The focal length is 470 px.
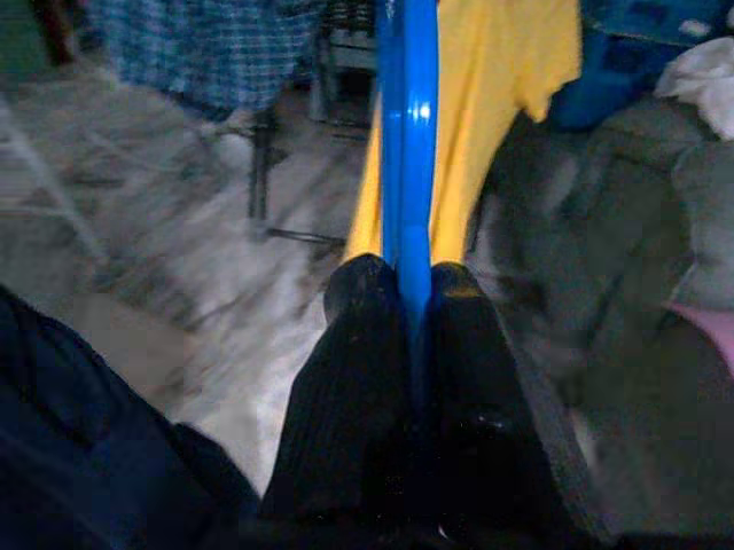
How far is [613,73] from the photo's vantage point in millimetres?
823

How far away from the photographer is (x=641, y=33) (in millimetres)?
780

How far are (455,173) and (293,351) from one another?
0.539 meters

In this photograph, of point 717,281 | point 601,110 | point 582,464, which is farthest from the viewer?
point 601,110

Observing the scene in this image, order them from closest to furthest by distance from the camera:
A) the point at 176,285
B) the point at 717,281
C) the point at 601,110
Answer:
the point at 717,281 < the point at 601,110 < the point at 176,285

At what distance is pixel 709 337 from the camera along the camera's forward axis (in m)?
0.508

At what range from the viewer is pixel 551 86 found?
68.8cm

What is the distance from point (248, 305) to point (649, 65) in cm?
92.2

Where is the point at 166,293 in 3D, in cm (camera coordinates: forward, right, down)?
(108.8, -46.4, 5.6)

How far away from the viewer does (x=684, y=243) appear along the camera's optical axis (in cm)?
59.1

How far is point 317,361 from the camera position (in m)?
0.066

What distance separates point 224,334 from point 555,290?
718 millimetres

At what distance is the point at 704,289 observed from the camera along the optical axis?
0.547 m

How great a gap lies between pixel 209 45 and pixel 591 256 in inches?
28.33

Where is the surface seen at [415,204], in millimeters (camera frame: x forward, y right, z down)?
(80, 9, -11)

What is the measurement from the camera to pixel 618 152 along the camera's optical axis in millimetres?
787

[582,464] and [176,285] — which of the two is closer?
[582,464]

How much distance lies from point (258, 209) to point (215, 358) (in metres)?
0.417

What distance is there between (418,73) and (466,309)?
4.1cm

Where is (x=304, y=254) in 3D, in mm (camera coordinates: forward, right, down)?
(1223, -161, -39)

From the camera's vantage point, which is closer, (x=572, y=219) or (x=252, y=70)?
(x=252, y=70)

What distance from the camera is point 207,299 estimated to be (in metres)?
1.083

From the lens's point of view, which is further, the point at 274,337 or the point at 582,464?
the point at 274,337
